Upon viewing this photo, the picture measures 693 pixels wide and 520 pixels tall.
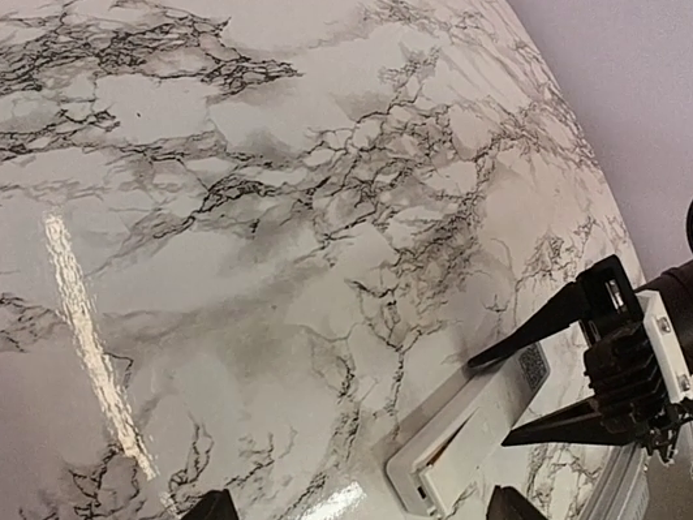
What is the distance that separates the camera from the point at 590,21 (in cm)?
59.1

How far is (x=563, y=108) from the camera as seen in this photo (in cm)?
59.0

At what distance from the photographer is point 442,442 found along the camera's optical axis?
193mm

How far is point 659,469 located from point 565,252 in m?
0.343

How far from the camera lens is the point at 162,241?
0.558ft

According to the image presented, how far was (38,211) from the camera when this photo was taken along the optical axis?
0.462 ft

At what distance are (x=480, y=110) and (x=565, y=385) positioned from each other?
0.260 metres

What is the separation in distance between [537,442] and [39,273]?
256mm

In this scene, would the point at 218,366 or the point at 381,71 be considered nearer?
the point at 218,366

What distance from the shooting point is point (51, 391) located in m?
0.125

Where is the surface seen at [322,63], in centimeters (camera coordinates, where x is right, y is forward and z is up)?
(-1.6, 27.0, 12.9)

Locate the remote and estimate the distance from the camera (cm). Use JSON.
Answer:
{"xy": [473, 433], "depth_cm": 20.6}

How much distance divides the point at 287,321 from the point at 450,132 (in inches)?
8.74

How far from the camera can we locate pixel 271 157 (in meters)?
0.219

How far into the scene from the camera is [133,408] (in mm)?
141

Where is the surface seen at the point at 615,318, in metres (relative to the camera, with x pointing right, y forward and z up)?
(0.141, 0.199, -0.029)

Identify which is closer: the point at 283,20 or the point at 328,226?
the point at 328,226

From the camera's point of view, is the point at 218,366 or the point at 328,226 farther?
the point at 328,226
